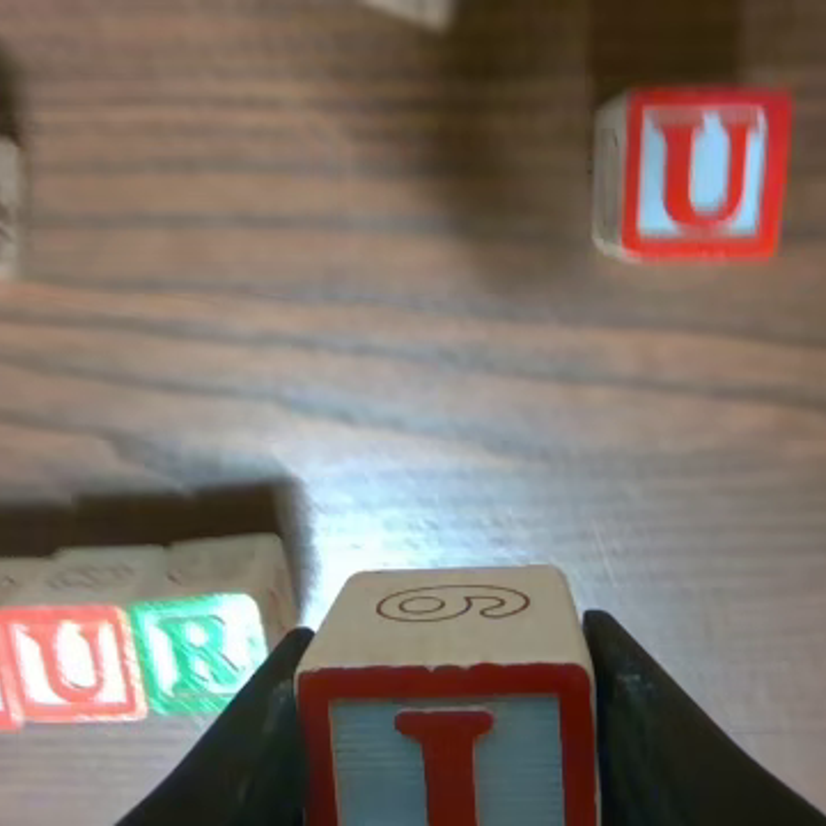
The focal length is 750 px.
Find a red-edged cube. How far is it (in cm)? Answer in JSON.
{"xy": [691, 141], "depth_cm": 13.6}
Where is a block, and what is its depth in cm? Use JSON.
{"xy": [446, 687], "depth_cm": 7.2}
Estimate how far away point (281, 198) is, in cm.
17.0
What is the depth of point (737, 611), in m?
0.20
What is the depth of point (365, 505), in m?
0.19
